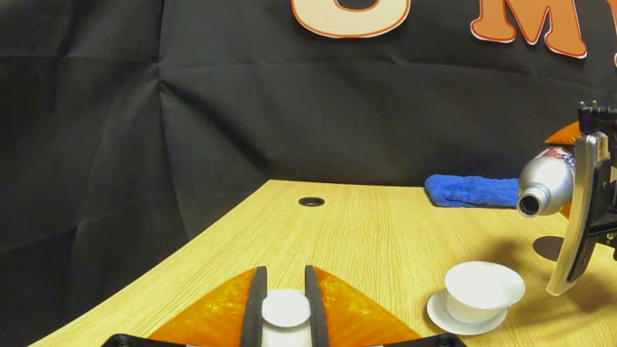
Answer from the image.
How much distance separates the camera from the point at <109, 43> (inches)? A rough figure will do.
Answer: approximately 16 inches
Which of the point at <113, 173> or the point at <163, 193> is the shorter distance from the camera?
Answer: the point at <113, 173>
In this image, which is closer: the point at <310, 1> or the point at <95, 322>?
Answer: the point at <95, 322>
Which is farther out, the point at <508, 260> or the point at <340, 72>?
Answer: the point at <340, 72>
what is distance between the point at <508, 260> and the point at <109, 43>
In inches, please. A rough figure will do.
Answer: approximately 33 inches
